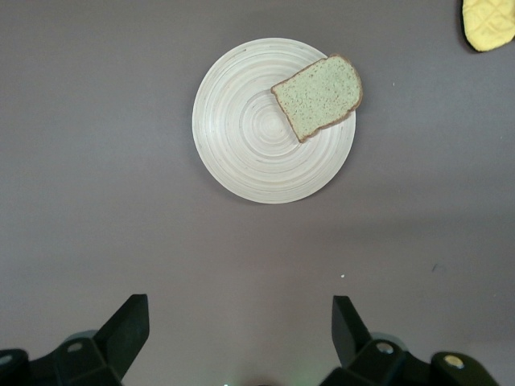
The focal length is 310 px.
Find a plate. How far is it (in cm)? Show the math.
Position in the image: (249, 148)
Endpoints: (233, 48), (308, 195)
Size in the image = √((308 - 233)² + (195 - 48)²) = 165 px
Physical size ≈ 30.3 cm
Depth = focal length · physical size / size in the image = 310 · 30.3 / 165 = 56.9 cm
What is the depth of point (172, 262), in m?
0.663
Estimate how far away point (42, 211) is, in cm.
65.9
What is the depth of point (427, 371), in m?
0.099
